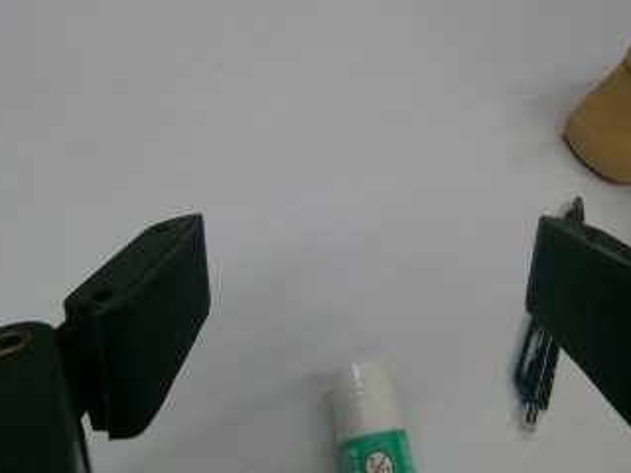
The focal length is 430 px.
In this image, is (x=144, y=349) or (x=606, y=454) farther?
(x=606, y=454)

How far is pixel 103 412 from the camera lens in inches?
2.86

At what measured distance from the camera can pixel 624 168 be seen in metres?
0.257

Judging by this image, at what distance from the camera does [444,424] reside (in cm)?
17.5

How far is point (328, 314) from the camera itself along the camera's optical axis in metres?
0.195

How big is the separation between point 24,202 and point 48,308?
0.192 ft

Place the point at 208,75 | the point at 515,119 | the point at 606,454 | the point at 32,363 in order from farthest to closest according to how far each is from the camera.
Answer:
1. the point at 515,119
2. the point at 208,75
3. the point at 606,454
4. the point at 32,363

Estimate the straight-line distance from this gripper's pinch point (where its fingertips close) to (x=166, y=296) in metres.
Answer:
0.054

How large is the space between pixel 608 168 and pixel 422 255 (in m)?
0.150

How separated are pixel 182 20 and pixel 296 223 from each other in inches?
7.27

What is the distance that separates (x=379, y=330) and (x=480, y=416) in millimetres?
56

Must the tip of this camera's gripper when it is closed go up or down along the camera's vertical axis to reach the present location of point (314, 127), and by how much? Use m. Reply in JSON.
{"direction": "up", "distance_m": 0.073}

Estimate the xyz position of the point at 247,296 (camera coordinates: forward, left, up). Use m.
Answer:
(0.195, 0.030, -0.027)

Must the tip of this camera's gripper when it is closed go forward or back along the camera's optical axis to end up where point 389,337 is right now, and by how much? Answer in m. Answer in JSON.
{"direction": "forward", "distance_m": 0.081}

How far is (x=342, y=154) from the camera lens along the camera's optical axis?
0.252 meters

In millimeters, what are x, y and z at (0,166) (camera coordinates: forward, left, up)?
(215, 153, 34)

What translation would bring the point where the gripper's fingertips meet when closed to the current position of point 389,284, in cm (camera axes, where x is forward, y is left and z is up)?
(9.6, -1.9, -1.7)

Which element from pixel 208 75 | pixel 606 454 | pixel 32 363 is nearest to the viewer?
pixel 32 363

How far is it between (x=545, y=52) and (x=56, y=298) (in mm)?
391

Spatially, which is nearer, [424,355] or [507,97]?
[424,355]

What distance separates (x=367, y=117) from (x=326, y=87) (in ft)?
0.118

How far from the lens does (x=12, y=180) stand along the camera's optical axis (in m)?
0.212

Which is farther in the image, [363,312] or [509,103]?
[509,103]

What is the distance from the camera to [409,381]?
18.3cm

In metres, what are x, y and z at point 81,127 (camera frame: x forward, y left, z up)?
(0.236, 0.126, 0.059)

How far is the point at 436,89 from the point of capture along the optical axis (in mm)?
300

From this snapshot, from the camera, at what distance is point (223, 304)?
0.192 metres
